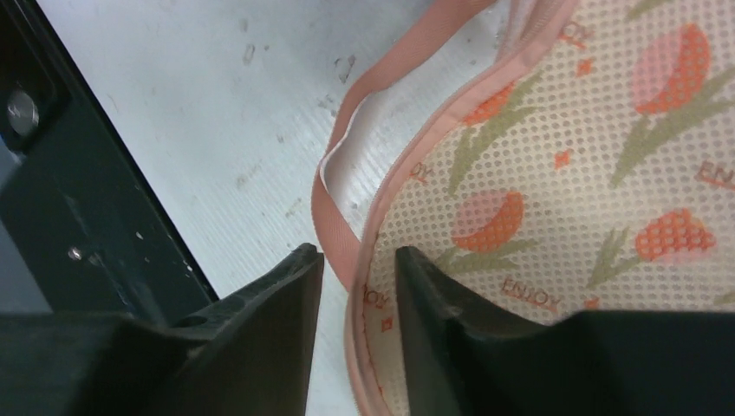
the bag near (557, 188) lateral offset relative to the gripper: 7.0cm to the right
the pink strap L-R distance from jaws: 2.7cm to the right
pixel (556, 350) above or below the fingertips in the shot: below
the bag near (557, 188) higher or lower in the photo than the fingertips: higher
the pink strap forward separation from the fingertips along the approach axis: 9.2cm
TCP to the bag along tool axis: 0.6cm
